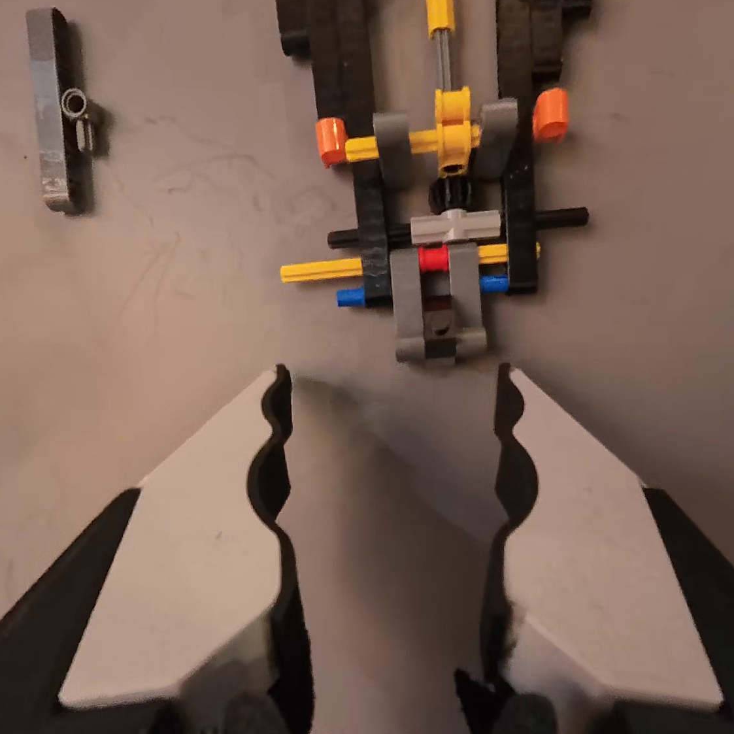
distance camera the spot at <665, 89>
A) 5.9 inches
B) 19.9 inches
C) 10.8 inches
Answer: A
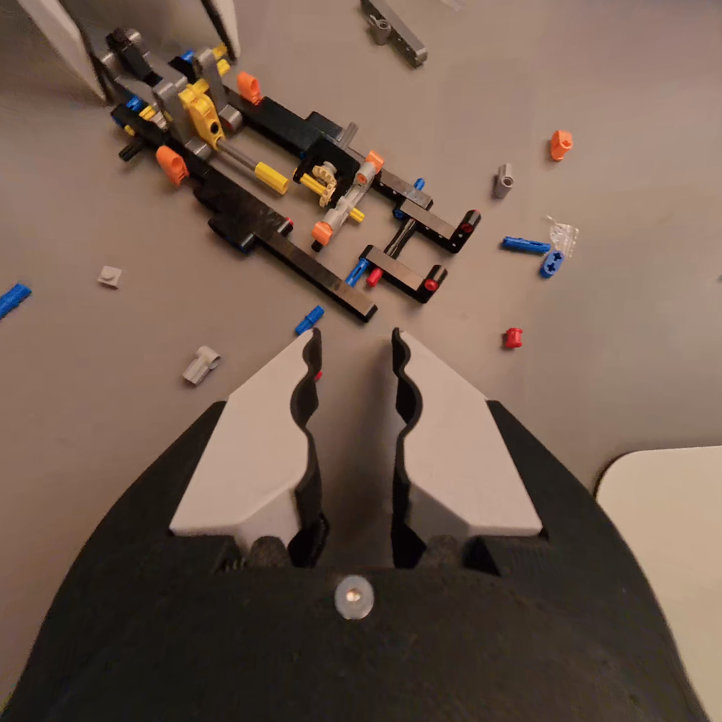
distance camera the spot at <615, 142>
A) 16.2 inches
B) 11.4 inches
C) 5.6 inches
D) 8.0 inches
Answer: D
